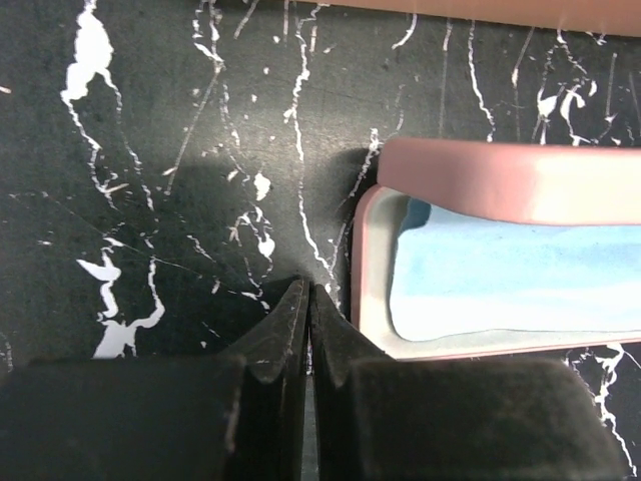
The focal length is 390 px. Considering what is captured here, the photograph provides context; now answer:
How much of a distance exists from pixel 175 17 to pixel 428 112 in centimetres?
9.6

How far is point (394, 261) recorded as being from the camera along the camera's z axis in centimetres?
15.3

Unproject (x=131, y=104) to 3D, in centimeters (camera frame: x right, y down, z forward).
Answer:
(-6.0, -4.6, 12.9)

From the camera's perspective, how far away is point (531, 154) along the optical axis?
7.2 cm

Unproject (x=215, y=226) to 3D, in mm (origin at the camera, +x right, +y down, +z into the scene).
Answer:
(-35, -6, 141)

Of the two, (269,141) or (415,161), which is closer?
(415,161)

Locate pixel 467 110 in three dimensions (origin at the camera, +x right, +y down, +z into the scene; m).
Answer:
(0.061, -0.053, 0.156)

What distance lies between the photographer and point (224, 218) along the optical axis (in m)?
0.141

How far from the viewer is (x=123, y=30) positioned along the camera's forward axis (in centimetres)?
12.6

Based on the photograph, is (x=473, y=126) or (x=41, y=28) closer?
(x=41, y=28)

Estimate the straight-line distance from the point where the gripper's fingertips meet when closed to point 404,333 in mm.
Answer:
42

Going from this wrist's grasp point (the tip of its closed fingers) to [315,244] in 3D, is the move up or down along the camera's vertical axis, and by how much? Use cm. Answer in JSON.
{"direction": "up", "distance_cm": 1.9}

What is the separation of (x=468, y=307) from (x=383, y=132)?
7.9 centimetres

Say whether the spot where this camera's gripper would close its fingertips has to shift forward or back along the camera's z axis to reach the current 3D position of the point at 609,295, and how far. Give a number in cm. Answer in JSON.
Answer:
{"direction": "forward", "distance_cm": 3.0}

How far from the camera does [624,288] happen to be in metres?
0.181

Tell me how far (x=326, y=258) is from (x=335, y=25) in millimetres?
85

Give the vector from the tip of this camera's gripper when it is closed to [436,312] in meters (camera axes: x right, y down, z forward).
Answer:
(0.052, 0.009, 0.010)

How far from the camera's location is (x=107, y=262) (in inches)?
5.29

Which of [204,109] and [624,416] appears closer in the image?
[204,109]

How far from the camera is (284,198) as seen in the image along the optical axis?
14.5cm

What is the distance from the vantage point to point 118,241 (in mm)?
134

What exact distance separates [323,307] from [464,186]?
0.055 metres

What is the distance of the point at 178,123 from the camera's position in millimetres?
133

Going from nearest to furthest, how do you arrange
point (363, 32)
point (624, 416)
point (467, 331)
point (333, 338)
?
point (333, 338) < point (363, 32) < point (467, 331) < point (624, 416)

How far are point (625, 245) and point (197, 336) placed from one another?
19.3 centimetres

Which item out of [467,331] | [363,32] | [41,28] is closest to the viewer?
[41,28]

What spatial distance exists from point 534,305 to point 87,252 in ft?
0.587
